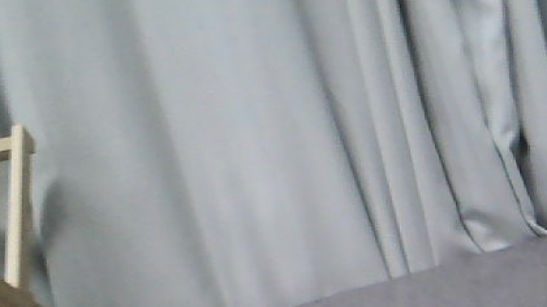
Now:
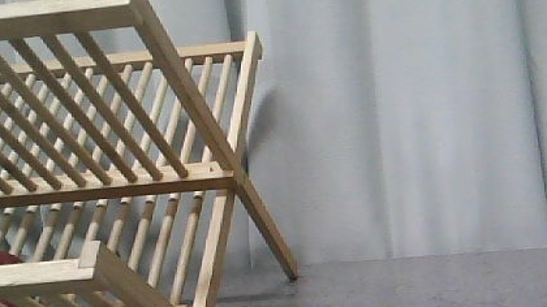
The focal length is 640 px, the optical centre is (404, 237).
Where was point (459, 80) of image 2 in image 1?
[261, 135]
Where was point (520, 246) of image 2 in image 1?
[357, 285]
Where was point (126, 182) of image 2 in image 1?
out of view
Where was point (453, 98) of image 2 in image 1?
[260, 153]
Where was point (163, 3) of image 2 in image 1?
out of view
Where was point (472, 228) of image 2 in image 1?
[306, 278]
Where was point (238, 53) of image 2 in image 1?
[5, 152]
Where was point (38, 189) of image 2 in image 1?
out of view
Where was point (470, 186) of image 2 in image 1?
[296, 238]
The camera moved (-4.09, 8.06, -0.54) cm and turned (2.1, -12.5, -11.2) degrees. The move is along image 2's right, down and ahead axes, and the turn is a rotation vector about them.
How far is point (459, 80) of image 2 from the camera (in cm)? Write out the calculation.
In image 1: (261, 135)
Lens distortion: small
Corrected for the turn = (261, 135) rotated by (-2.1, 12.5, 11.2) degrees = (422, 149)
Disparity in y = 149 - 80 = 69 px
Pixels from centre = 149 - 237 = -88 px
Depth = (focal length · move down - pixels from centre · move ahead) / disparity = (640 · 8.06 - (-88) · (-0.54)) / 69 = (5158.4 - 47.52) / 69 = 5110.88 / 69 = 74.1 cm
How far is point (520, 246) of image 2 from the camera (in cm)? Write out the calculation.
In image 1: (357, 285)
Lens distortion: small
Corrected for the turn = (357, 285) rotated by (-2.1, 12.5, 11.2) degrees = (486, 313)
Disparity in y = 313 - 246 = 67 px
Pixels from centre = 313 - 237 = 76 px
Depth = (focal length · move down - pixels from centre · move ahead) / disparity = (640 · 8.06 - 76 · (-0.54)) / 67 = (5158.4 - (-41.04)) / 67 = 5199.44 / 67 = 77.6 cm
